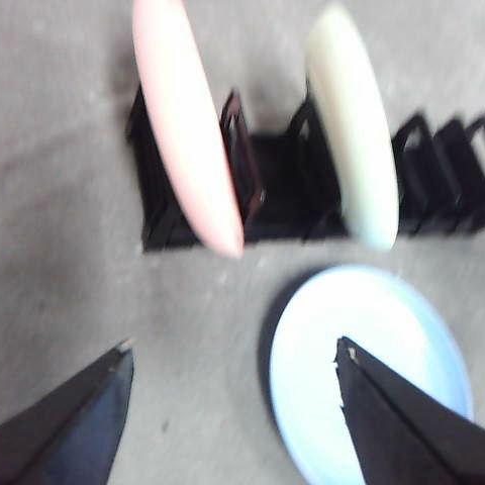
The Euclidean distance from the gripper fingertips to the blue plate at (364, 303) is 34.6 centimetres.
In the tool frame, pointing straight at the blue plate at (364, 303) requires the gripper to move down.
